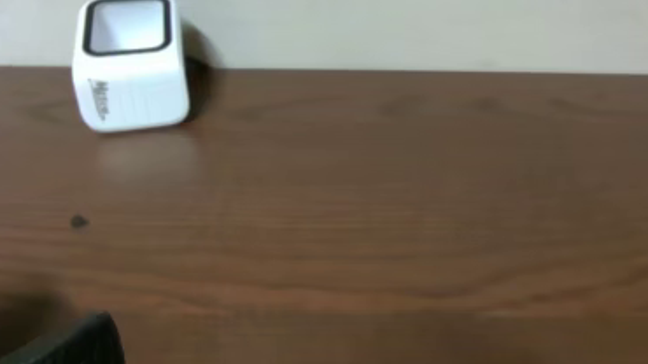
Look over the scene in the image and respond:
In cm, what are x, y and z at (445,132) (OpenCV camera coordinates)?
(10.7, -4.4, 48.5)

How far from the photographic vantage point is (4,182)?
46.0 cm

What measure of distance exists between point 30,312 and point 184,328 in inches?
3.55

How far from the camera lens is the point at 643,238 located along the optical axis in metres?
0.35

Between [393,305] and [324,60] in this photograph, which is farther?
[324,60]

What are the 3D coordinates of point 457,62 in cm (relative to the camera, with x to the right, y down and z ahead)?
(14.3, -12.7, 58.6)

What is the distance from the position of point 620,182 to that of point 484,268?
0.15 metres

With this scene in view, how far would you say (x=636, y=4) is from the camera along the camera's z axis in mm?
525

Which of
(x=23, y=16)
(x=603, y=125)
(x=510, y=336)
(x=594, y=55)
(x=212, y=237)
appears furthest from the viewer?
(x=23, y=16)

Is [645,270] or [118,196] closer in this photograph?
[645,270]

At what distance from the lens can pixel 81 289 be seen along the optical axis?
1.168 ft

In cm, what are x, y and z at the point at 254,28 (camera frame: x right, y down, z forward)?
(-6.9, -15.9, 59.5)

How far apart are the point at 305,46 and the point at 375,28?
0.08 metres

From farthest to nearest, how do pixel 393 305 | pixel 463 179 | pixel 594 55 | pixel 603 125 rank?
pixel 594 55 > pixel 603 125 > pixel 463 179 > pixel 393 305

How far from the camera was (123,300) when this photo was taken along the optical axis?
0.35m

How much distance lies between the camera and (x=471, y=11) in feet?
1.81

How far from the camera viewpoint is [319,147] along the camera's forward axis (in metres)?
0.47

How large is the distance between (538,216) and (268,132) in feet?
0.79

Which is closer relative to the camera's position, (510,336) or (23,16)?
(510,336)

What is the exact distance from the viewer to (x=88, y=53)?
0.49 meters

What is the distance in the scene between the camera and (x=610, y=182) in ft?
1.33

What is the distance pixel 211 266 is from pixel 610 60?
0.46 meters

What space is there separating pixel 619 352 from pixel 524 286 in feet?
0.21
